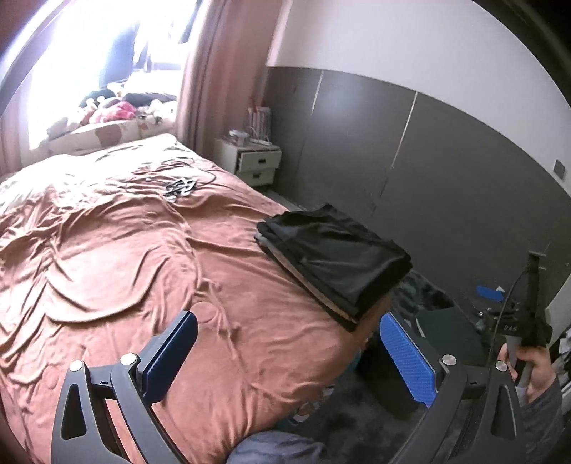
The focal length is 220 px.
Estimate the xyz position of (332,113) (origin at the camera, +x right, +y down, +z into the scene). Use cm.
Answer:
(30.6, -92.5, 129.2)

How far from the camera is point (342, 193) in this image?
4.821 ft

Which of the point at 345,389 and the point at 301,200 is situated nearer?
the point at 345,389

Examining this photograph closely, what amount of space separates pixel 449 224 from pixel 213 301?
1.288 meters

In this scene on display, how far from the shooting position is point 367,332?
0.453 metres

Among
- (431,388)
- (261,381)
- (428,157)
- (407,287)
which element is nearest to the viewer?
(431,388)

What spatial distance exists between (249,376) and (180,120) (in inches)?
64.71

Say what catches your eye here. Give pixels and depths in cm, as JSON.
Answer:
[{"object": "wrinkled pink-brown cover", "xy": [125, 271], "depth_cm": 41.5}]

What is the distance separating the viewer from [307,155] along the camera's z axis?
1.547 m

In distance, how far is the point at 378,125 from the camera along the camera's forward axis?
1123 millimetres

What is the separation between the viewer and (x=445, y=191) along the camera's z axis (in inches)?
38.92

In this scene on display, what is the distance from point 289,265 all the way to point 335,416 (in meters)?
0.592

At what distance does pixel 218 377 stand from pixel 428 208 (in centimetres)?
131.7

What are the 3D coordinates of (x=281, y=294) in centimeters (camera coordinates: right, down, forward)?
(-1.4, 10.5, 47.5)

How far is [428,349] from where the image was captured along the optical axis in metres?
0.083

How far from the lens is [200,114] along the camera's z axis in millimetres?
1320

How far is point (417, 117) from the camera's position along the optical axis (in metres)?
0.943

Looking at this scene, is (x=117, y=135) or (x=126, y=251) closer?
(x=126, y=251)
